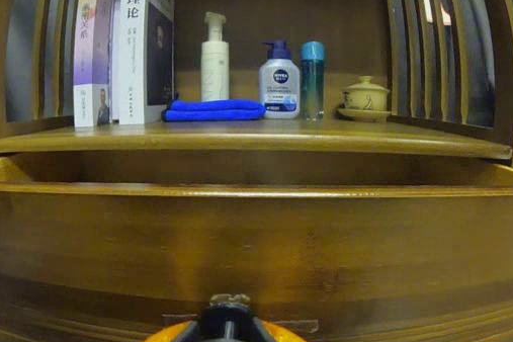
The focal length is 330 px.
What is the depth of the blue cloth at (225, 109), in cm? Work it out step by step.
Actual size ≈ 13.8 cm
Endpoints: (164, 111), (264, 109)
Apparent size = sqrt((264 - 164)^2 + (111 - 109)^2) = 100 px
Distance = focal length * actual size / apparent size = 330 * 13.8 / 100 = 45.5 cm
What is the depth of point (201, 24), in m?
0.552
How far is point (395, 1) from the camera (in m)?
0.472
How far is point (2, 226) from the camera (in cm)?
15.4
